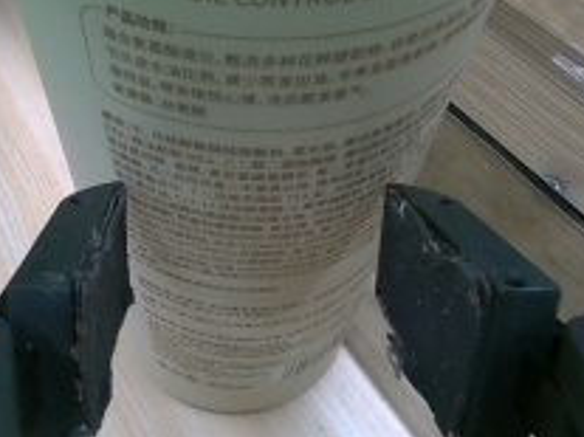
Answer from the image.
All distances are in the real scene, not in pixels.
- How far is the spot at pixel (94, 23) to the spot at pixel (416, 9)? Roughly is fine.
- About 45 mm.
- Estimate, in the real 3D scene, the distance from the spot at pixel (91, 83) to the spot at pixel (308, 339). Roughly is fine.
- About 96 mm.
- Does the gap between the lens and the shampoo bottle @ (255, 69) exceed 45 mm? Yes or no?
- Yes.
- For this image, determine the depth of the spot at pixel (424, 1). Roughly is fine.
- About 87 mm.
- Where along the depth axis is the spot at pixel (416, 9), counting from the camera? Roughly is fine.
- About 88 mm.
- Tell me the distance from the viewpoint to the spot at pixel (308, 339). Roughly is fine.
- About 156 mm.
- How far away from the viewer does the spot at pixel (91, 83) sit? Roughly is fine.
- About 78 mm.
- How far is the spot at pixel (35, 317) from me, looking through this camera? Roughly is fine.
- About 68 mm.
